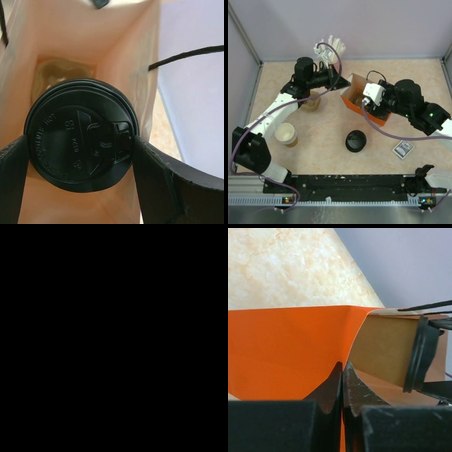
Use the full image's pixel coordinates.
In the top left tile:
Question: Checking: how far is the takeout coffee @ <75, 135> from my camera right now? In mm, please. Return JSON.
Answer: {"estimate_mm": 141}

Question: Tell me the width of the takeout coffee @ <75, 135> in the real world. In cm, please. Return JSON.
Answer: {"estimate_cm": 7.7}

